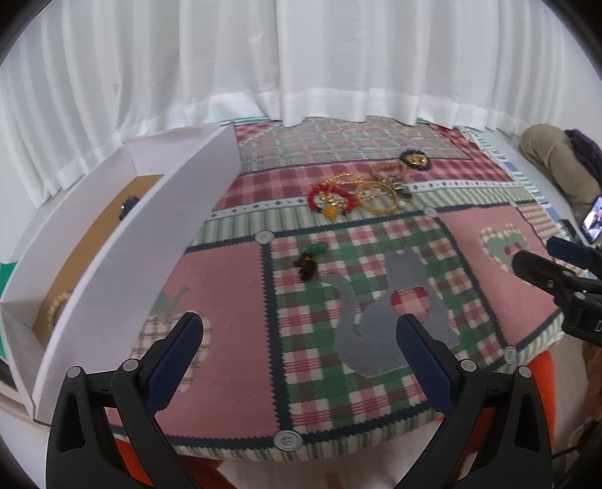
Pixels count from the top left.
camera-nearest of the spot at pixel column 283, row 183 and the spot at pixel column 289, row 345: the spot at pixel column 289, row 345
depth reading for the spot at pixel column 337, row 286: 246 mm
nearer of the spot at pixel column 245, row 85 and the spot at pixel column 376, row 202: the spot at pixel column 376, row 202
depth reading for the spot at pixel column 366, row 420: 148 mm
the spot at pixel column 133, row 134 z-depth: 529 mm
